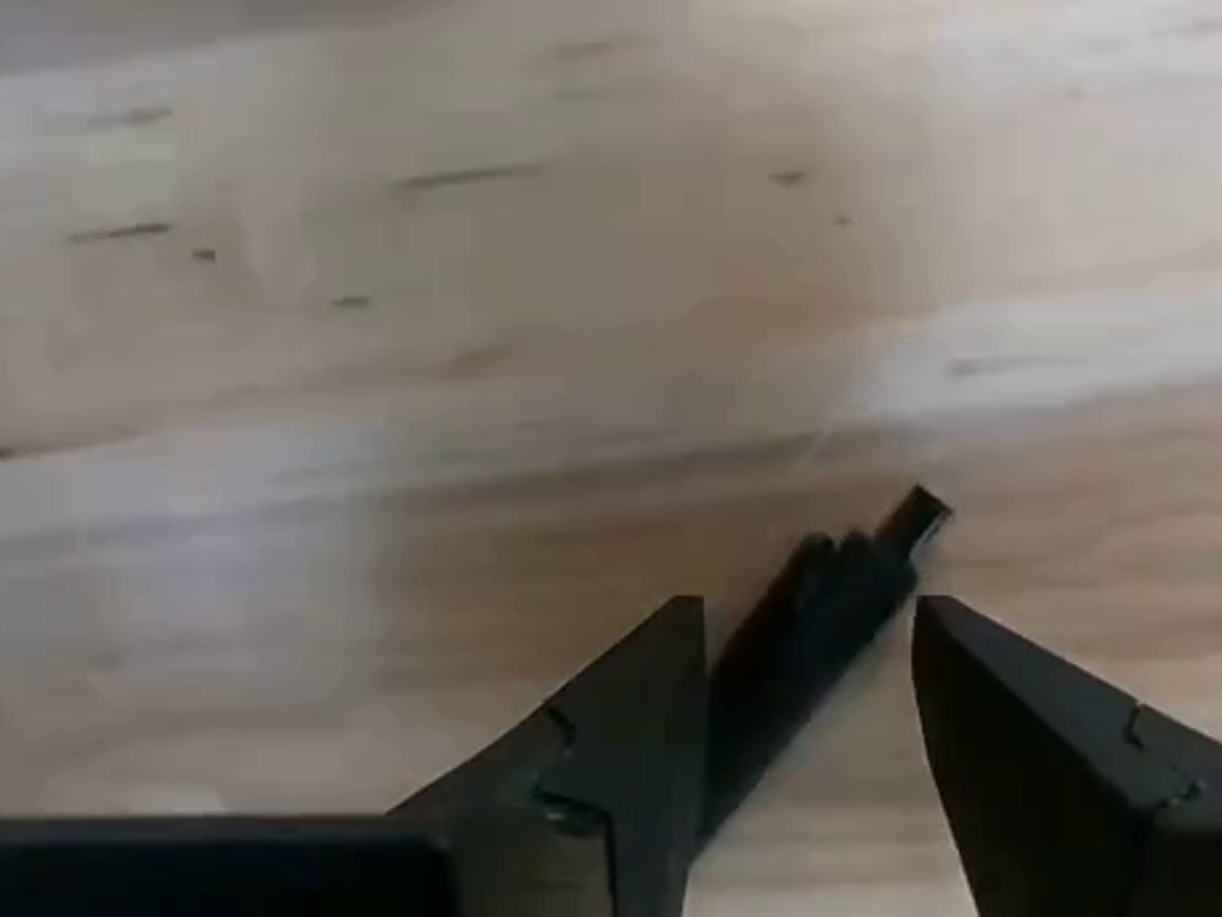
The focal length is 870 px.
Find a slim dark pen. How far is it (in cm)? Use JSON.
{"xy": [838, 610], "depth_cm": 11.2}
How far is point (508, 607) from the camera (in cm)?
11.7
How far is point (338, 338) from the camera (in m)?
0.113
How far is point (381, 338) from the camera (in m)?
0.113
